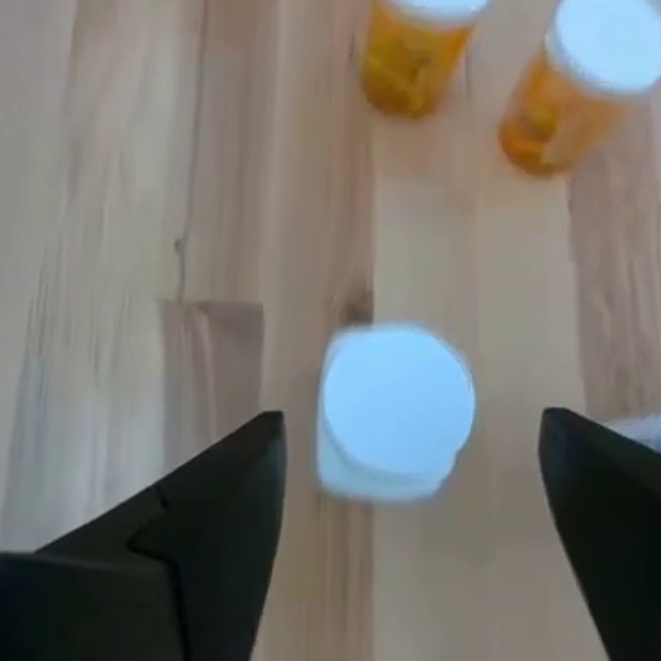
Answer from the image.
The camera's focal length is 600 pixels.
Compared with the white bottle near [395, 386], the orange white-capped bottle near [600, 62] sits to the right in the photo.
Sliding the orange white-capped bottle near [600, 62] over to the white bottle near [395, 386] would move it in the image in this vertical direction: down.
